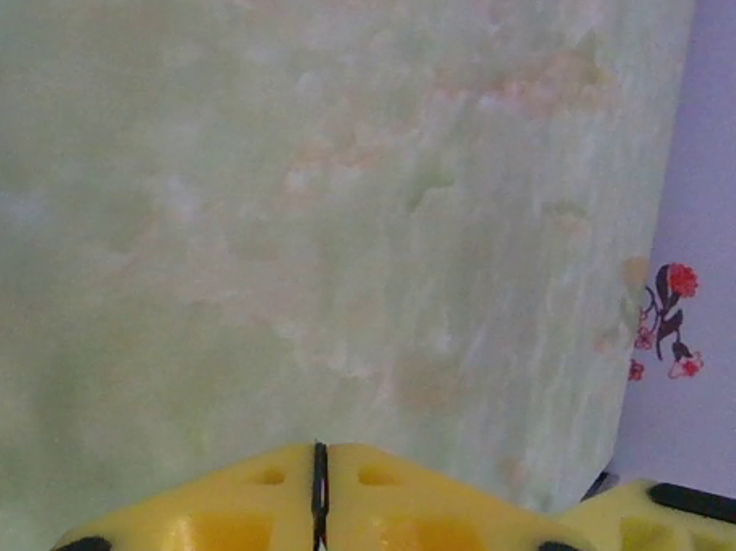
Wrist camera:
Operator: Say which is nearer to the lens: the point at <483, 260> or the point at <663, 376>.
Robot: Should be the point at <483, 260>.
Operator: Please report the distance between the lens and the point at <54, 495>.
Robot: 3.9 inches.
Operator: From this vantage point, how far off is the point at <234, 159>?
Robot: Estimated at 4.6 inches.
